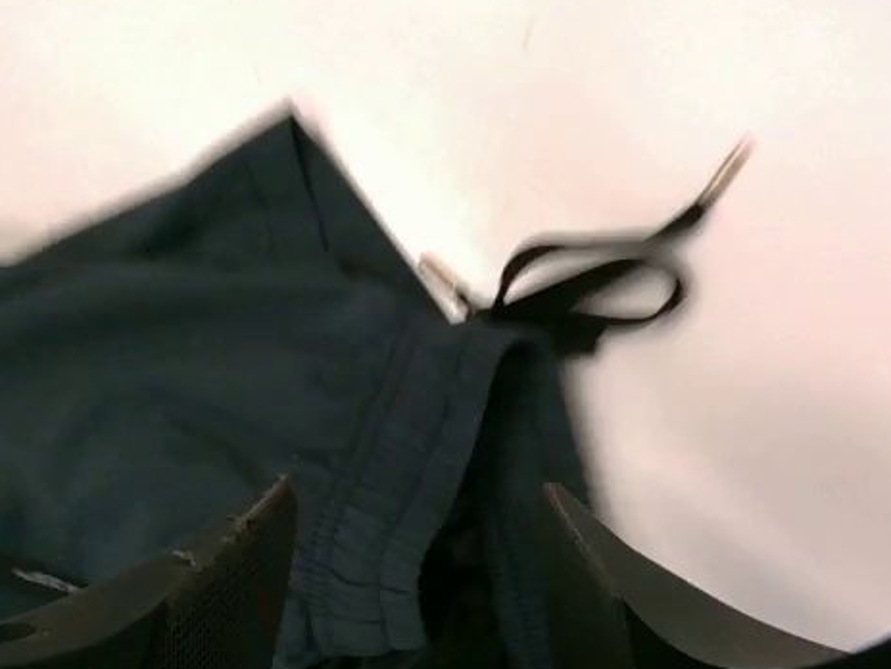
**Question:** If the items were listed from top to bottom as they appear in the image, would the gathered waistband @ (388, 502) come before the black drawstring @ (600, 281)?
**Answer:** no

**Question:** To increase the gap between the black drawstring @ (600, 281) and the gathered waistband @ (388, 502) by moving only the black drawstring @ (600, 281), do I sweep it right or left in the image?
**Answer:** right

**Question:** A pointer held at the black drawstring @ (600, 281) should indicate the gathered waistband @ (388, 502). Which way in the image does it aim horizontally, right or left?
**Answer:** left

**Question:** If the items were numbered upward starting from the bottom of the picture, which of the gathered waistband @ (388, 502) or the black drawstring @ (600, 281) gets the smaller number?
**Answer:** the gathered waistband

